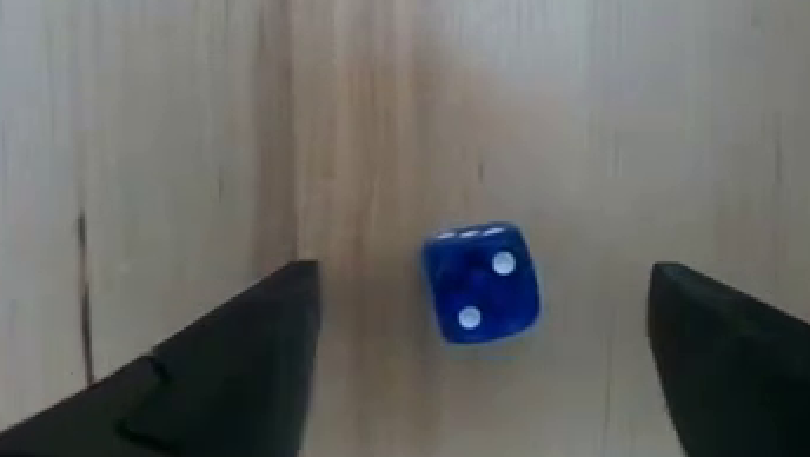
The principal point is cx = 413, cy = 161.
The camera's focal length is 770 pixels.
<question>Suppose the camera sits at the origin with axes x right, y up, z backward. Where, in cm, is the tiny blue die?</question>
<answer>[0.9, -1.6, -10.1]</answer>
